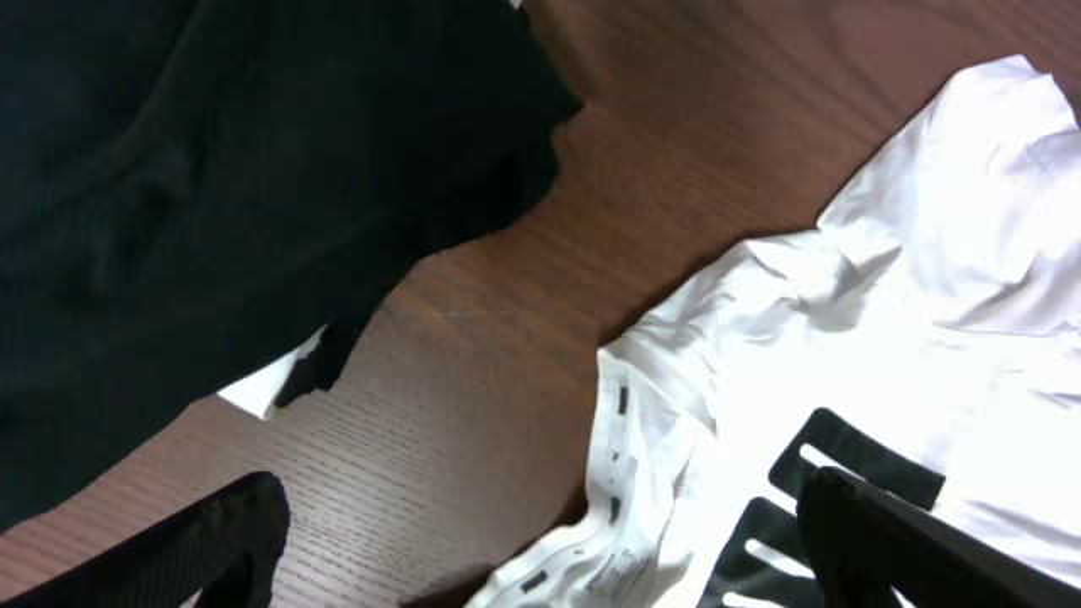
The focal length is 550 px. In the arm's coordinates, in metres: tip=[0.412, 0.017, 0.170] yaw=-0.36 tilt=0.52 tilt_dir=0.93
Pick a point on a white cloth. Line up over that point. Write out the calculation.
White cloth: at (890, 318)
Spot straight below the gripper: (486, 386)
Gap right in the image ~ 0.217 m
Gap up in the image ~ 0.037 m
Image right, in the arm's axes = (cos(yaw), sin(yaw)) = (cos(-0.36), sin(-0.36)) = (0.936, -0.352)
Image up, in the arm's axes = (-sin(yaw), cos(yaw)) = (0.352, 0.936)
Move = gap right * image right + gap up * image up = 0.217 * (0.936, -0.352) + 0.037 * (0.352, 0.936) = (0.216, -0.042) m
Goal = tip + move = (0.412, 0.017) + (0.216, -0.042) = (0.628, -0.025) m
Length of the move = sqrt(0.216**2 + (-0.042)**2) = 0.220 m
Lined up to begin with (within 0.02 m)? 0.220 >= 0.02, so no
